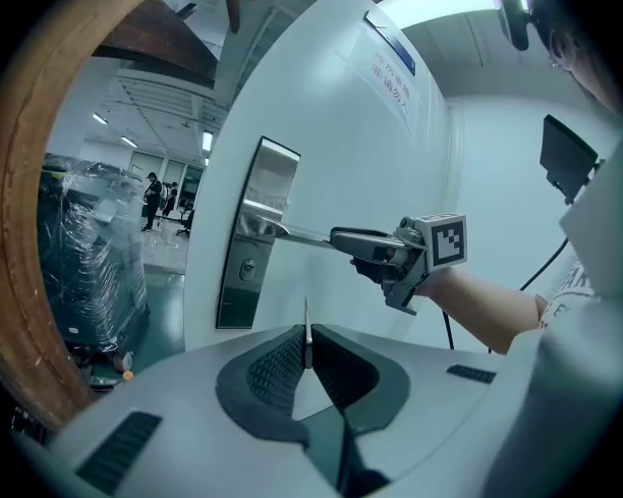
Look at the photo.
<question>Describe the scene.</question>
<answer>A hand-held gripper with a patterned marker cube is held up to the lever handle of a pale door, and a second gripper's dark jaws are in the foreground. Through the opening on the left there is a room with people in the background and a stack of dark items wrapped in clear plastic. A person's arm comes in from the right.</answer>
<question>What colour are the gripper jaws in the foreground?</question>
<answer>They are black.</answer>
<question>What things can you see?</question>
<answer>A door with a lever handle and lock, two grippers, a marker cube, a person's arm, a plastic-wrapped stack, a wooden frame, ceiling lights and people in the background.</answer>
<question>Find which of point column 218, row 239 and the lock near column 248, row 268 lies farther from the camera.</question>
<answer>The more distant is the lock near column 248, row 268.</answer>
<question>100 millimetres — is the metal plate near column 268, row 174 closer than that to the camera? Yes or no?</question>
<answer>No.</answer>
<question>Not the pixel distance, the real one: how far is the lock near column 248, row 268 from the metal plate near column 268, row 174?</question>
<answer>It comes to 149 millimetres.</answer>
